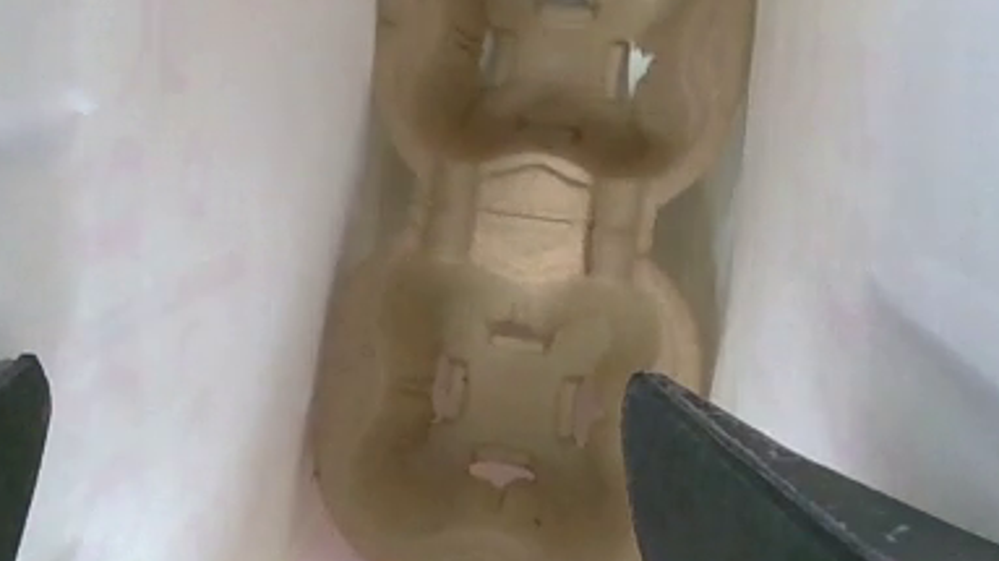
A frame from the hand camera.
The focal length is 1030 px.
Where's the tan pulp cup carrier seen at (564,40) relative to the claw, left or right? Right
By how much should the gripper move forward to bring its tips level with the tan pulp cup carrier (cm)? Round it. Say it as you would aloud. Nineteen centimetres
